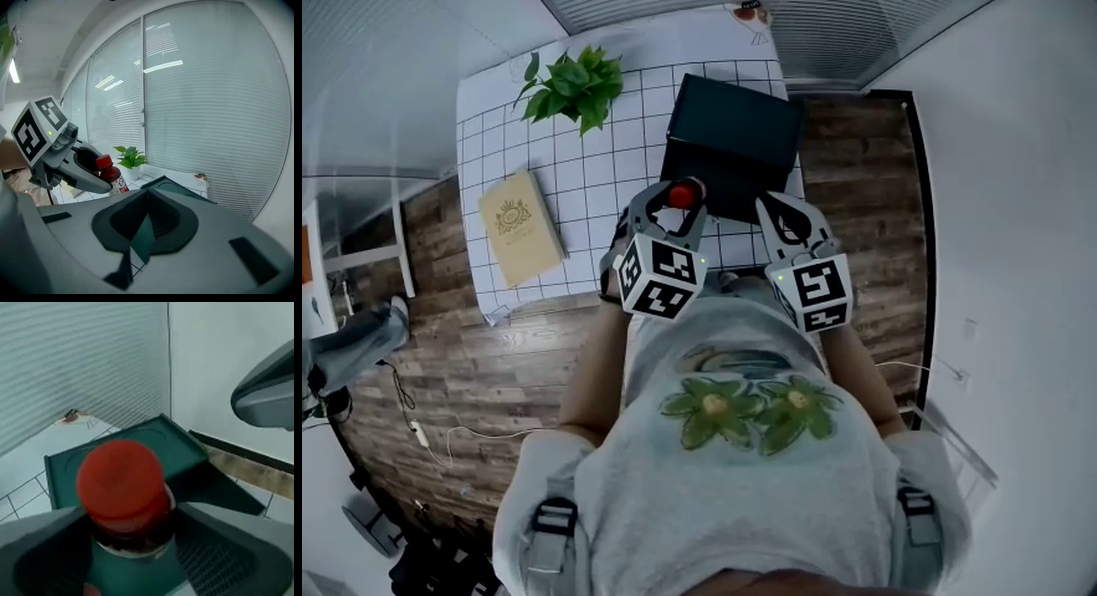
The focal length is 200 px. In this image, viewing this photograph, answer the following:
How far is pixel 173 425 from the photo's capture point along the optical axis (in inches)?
14.76

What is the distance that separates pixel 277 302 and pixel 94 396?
0.83 metres

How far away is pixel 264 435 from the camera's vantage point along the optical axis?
1.08 metres

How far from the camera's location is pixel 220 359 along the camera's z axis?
0.87 metres

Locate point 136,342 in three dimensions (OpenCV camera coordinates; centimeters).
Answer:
(-4.0, -43.7, 73.6)

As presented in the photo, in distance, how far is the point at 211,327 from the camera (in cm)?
79.0

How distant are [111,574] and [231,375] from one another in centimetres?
95.2

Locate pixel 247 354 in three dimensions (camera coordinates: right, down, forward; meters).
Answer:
(0.469, -0.418, 0.794)

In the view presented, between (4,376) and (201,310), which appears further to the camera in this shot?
(201,310)

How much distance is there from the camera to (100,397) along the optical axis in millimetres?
699

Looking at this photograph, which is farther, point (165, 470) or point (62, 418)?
point (62, 418)

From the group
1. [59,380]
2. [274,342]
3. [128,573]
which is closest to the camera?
[128,573]

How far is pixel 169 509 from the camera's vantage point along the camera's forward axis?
0.293 ft

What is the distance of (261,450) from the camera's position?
117.2 centimetres

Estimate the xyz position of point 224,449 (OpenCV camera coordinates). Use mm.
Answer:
(571, 11, 1433)

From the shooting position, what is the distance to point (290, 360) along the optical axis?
5.07 inches

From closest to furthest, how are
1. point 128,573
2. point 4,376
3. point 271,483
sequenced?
point 128,573 < point 4,376 < point 271,483

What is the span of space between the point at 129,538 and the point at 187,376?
3.457 ft

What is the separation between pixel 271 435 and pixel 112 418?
89.9 centimetres

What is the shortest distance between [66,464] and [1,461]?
0.834 ft

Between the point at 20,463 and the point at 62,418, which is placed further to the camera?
the point at 62,418

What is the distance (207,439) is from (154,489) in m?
1.46

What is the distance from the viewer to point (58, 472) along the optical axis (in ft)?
1.02
